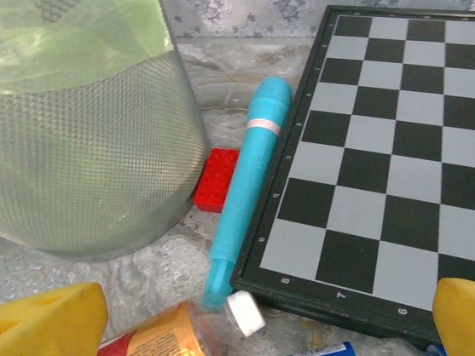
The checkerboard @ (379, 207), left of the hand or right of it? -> Right, judging by the image.
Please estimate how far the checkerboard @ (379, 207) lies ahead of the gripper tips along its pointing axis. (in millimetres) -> That'd be 151 mm.
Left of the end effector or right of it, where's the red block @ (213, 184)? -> left
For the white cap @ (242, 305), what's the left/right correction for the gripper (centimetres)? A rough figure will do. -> Something like 2 cm left.
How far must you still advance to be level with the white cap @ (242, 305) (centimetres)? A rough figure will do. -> About 10 cm, forward only.
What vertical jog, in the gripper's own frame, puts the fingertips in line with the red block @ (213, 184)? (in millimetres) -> It's 75 mm down in the gripper's frame.
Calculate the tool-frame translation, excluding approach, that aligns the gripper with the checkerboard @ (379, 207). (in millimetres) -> You'd move 86 mm right and 63 mm down.
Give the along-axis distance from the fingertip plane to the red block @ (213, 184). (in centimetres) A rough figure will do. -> About 21 cm along the axis.
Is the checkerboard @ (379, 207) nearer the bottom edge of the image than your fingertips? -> No.
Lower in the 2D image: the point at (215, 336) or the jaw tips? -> The point at (215, 336) is lower in the 2D image.
